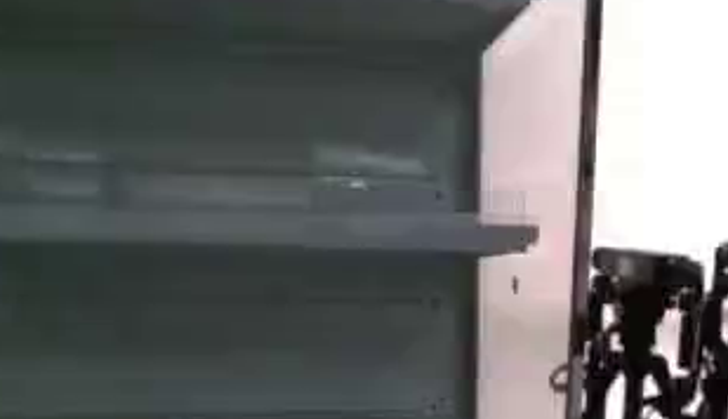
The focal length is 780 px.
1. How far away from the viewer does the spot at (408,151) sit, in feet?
4.8 feet.
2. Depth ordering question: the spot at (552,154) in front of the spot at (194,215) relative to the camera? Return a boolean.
False
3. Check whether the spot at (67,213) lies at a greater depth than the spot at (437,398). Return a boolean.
False
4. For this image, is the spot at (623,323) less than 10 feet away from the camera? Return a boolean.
True
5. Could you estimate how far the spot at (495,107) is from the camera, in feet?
5.2 feet.
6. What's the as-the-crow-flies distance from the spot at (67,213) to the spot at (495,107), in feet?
2.9 feet.
